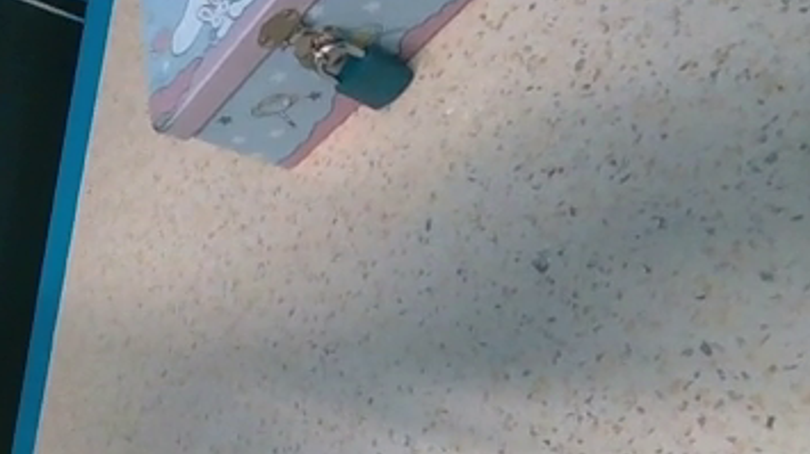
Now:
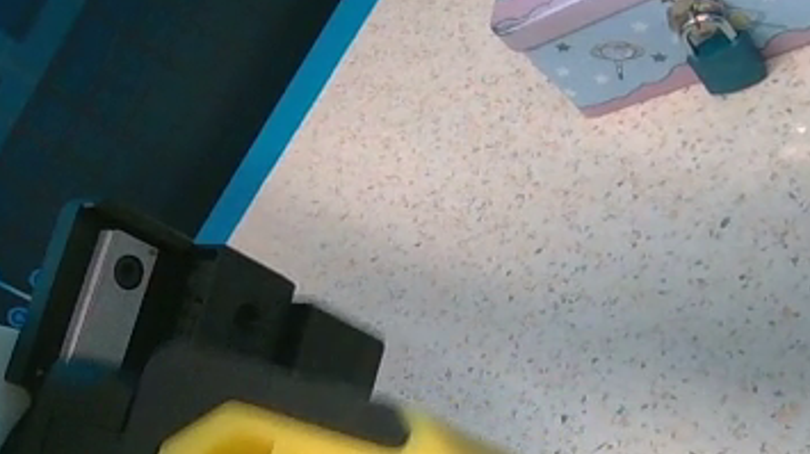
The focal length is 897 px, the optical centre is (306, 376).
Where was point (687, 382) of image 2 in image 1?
[451, 391]
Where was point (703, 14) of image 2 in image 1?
[326, 46]
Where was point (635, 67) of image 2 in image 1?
[299, 111]
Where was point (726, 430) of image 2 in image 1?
[498, 425]
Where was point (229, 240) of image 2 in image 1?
[43, 402]
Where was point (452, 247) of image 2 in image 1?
[222, 337]
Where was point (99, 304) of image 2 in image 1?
moved
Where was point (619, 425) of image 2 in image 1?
out of view
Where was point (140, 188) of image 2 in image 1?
out of view
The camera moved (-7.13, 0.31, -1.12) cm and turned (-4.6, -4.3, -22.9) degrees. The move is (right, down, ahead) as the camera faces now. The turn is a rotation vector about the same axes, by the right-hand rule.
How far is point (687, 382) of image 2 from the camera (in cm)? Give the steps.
Match in image 1: (451, 391)
Lens distortion: small
Without the rotation = (451, 391) rotated by (4.6, 4.3, 22.9) degrees = (516, 390)
Disparity in x = 516 - 687 = -171 px
Pixels from centre = 516 - 306 = 210 px
Depth = (focal length * move right - pixels from centre * move ahead) / disparity = (897 * (-7.13) - 210 * (-1.12)) / (-171) = (-6395.61 - (-235.2)) / (-171) = -6160.41 / (-171) = 36.0 cm
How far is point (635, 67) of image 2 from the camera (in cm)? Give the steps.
Match in image 1: (299, 111)
Lens distortion: small
Without the rotation = (299, 111) rotated by (4.6, 4.3, 22.9) degrees = (487, 63)
Disparity in x = 487 - 635 = -148 px
Pixels from centre = 487 - 306 = 181 px
Depth = (focal length * move right - pixels from centre * move ahead) / disparity = (897 * (-7.13) - 181 * (-1.12)) / (-148) = (-6395.61 - (-202.72)) / (-148) = -6192.89 / (-148) = 41.8 cm
